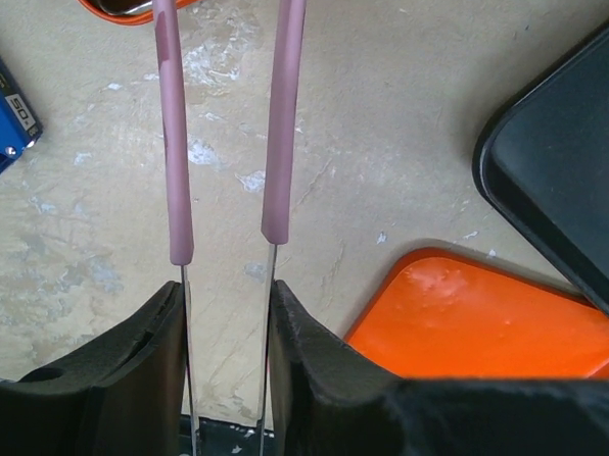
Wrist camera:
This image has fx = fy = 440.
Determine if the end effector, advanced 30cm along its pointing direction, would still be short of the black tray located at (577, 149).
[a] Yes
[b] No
b
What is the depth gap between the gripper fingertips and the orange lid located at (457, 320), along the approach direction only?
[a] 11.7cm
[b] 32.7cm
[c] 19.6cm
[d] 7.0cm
d
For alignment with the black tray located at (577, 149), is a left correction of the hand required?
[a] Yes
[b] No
b
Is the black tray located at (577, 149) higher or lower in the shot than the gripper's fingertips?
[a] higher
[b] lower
a
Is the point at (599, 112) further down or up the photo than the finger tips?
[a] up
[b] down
a
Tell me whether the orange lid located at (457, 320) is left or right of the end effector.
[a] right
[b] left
a
